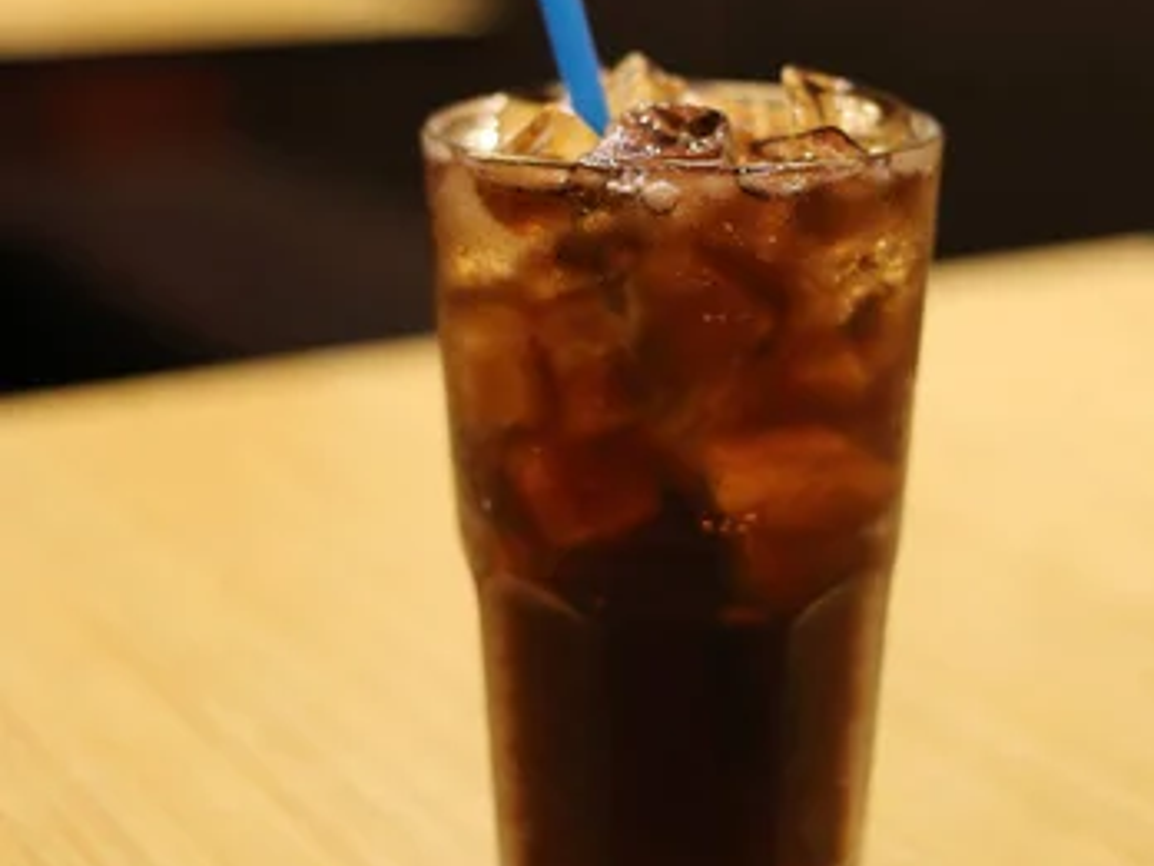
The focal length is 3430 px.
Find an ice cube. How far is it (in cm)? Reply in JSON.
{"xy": [585, 486], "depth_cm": 56.3}
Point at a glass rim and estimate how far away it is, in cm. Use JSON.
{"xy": [684, 167], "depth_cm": 54.5}
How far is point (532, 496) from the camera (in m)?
0.573
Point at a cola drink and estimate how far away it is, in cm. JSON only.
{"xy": [684, 519], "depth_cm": 56.3}
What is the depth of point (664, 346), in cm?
55.1
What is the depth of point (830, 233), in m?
0.550
